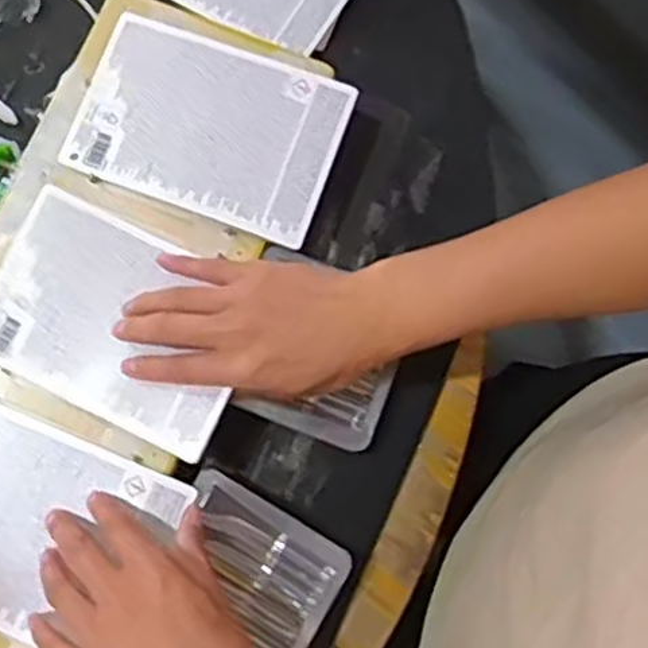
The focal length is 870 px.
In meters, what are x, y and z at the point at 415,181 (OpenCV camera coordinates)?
(0.063, -0.100, 0.614)

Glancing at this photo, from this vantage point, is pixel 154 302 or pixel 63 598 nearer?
pixel 63 598

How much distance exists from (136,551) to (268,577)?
103 millimetres

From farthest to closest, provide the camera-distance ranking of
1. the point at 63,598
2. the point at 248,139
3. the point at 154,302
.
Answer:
the point at 248,139, the point at 154,302, the point at 63,598

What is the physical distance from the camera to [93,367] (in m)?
0.53

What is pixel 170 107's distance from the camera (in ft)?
1.84

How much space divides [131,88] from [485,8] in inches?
39.71

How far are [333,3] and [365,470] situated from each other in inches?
12.79

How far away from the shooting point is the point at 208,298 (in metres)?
0.50

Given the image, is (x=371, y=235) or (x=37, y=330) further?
(x=371, y=235)

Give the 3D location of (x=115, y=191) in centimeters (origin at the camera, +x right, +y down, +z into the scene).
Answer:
(-13.5, -8.5, 55.0)

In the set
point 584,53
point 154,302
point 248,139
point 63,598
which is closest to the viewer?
point 63,598

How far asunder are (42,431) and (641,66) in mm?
1335

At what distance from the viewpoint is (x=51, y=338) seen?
533mm

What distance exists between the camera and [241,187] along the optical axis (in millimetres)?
555

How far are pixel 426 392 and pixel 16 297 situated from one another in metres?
0.27

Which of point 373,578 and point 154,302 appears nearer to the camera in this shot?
point 154,302

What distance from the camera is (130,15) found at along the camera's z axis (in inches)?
22.36

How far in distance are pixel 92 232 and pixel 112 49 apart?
0.13 metres

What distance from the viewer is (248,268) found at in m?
0.52

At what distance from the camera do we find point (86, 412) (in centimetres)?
52.7

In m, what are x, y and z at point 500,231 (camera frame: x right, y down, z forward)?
(0.096, -0.052, 0.490)

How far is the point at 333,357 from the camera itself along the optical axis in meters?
0.49
